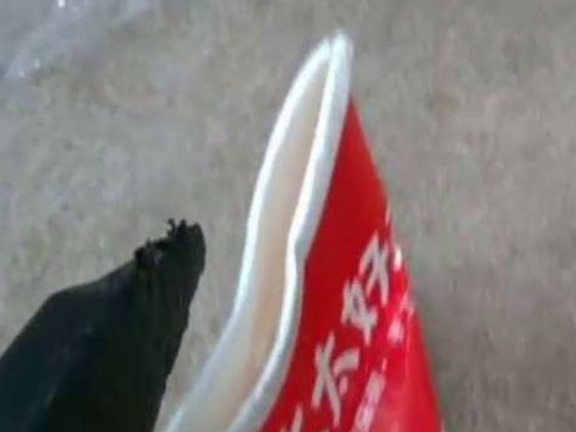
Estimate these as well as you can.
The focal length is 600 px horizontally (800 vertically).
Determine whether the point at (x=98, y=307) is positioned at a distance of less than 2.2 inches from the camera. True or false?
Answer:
False.
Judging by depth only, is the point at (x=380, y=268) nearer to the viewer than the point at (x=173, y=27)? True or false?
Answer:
True.
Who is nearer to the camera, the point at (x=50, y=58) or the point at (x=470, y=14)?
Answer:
point at (x=470, y=14)
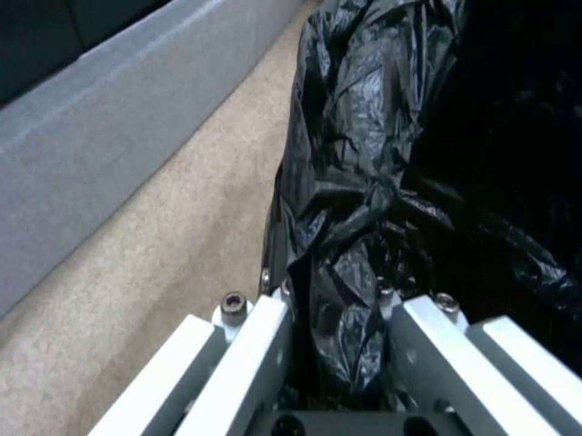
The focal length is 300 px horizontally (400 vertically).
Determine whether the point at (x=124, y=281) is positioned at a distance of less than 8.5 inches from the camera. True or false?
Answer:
False.
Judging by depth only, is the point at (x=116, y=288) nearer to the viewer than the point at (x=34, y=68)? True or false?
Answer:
False.
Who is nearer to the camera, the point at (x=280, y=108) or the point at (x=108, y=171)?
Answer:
point at (x=108, y=171)
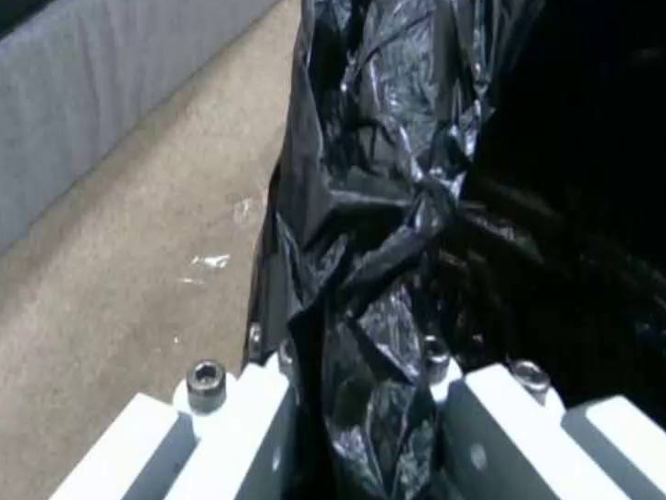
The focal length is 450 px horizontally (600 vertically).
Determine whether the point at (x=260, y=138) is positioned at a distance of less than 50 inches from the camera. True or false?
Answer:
True.
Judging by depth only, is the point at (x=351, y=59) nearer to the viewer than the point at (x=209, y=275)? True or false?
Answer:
True.
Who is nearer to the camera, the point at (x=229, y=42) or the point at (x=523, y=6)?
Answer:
point at (x=523, y=6)
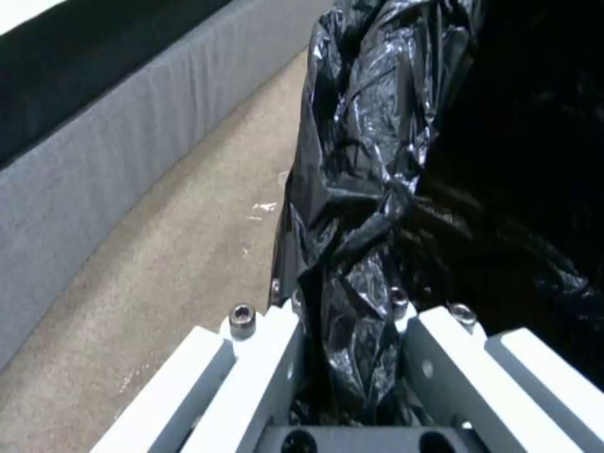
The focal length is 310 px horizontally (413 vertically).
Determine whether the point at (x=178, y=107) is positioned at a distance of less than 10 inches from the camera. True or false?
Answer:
False.
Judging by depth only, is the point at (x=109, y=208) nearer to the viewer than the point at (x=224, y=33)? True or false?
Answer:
True.
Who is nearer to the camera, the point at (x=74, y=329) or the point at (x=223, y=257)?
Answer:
point at (x=74, y=329)
